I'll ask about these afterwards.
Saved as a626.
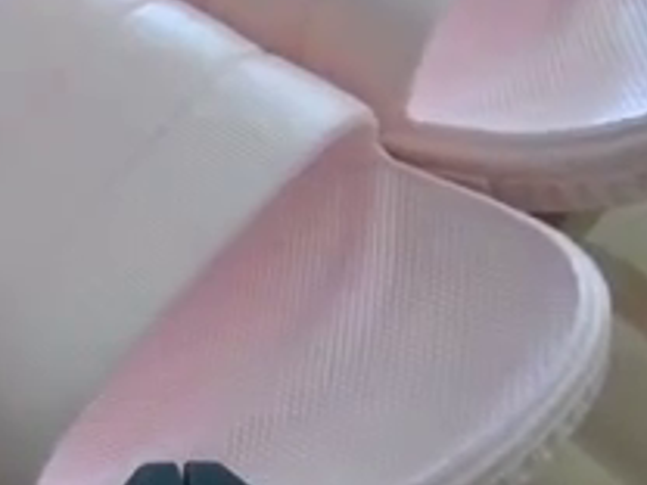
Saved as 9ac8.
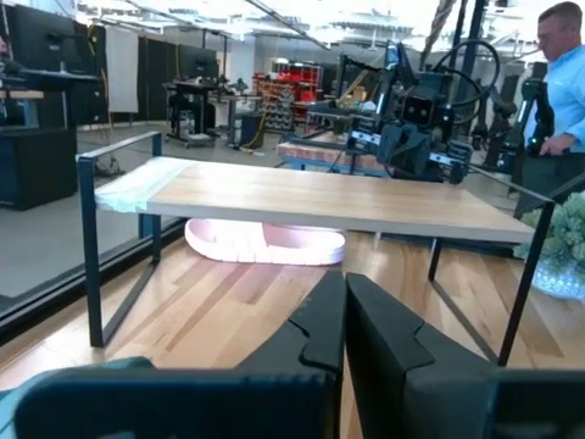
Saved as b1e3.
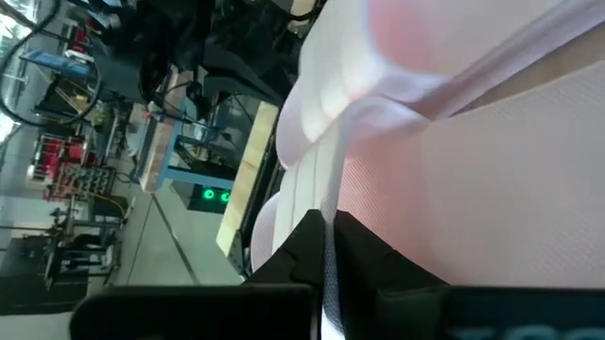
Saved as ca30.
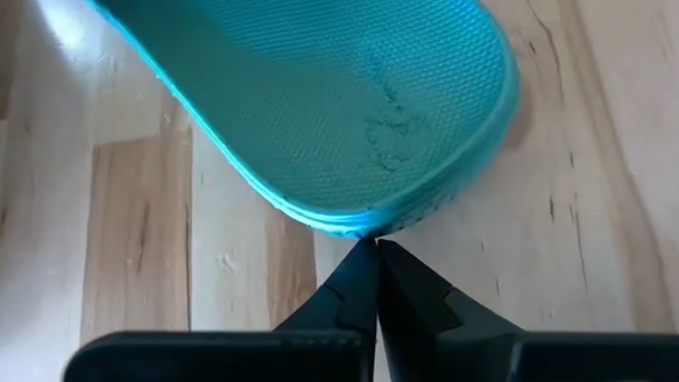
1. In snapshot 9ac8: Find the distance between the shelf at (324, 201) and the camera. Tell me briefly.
38.0 centimetres from the camera.
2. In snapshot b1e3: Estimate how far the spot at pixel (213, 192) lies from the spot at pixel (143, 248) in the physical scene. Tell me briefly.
The distance is about 298.1 centimetres.
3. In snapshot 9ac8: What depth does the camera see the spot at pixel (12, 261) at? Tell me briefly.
I'd estimate 233.6 centimetres.
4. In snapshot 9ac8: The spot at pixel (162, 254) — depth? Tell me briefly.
The spot at pixel (162, 254) sits about 59.5 centimetres away.
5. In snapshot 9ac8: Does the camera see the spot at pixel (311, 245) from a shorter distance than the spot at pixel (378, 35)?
Yes
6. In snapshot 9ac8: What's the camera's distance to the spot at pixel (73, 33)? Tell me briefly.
I'd estimate 393.7 centimetres.
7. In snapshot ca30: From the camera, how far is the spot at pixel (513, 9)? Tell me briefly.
I'd estimate 12.8 centimetres.
